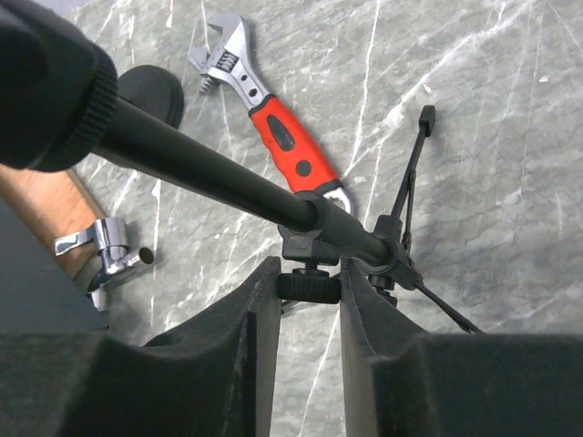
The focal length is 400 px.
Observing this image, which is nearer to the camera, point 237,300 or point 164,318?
point 237,300

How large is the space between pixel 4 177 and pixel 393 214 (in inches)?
18.81

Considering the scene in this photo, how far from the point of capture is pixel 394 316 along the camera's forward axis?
0.088 metres

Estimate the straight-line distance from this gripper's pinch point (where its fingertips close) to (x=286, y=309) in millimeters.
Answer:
157

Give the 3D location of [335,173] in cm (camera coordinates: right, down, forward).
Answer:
(3.4, -3.4, 29.8)

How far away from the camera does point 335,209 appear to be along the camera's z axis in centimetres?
13.6

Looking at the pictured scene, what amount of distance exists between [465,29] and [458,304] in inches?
7.94

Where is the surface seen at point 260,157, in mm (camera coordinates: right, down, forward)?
(-26, -52, 343)

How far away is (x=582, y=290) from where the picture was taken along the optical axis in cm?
21.3

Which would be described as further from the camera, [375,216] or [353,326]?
[375,216]

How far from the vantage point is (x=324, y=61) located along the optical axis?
0.335 meters

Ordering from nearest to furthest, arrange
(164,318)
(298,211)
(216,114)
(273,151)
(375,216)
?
(298,211), (375,216), (273,151), (164,318), (216,114)

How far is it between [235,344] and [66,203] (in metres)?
0.416

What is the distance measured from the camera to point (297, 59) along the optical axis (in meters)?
0.349

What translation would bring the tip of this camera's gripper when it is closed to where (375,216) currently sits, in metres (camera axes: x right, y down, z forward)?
(0.054, -0.020, 0.133)

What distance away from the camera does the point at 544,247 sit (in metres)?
0.227

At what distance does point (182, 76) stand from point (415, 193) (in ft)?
0.899

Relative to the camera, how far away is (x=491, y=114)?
10.23 inches

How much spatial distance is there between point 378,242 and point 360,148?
0.454ft

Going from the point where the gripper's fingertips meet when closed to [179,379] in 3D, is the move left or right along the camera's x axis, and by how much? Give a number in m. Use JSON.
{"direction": "left", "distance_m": 0.021}

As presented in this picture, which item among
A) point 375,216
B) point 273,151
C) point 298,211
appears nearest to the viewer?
point 298,211

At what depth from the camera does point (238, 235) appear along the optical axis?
1.095ft

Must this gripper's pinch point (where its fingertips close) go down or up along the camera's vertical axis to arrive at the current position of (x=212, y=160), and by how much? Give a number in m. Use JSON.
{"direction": "up", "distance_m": 0.031}

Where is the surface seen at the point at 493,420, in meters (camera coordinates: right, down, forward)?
(0.015, 0.015, 0.028)

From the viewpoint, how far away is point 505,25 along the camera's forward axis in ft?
0.884

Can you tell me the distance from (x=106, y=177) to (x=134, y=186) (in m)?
0.046

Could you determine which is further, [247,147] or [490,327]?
[247,147]
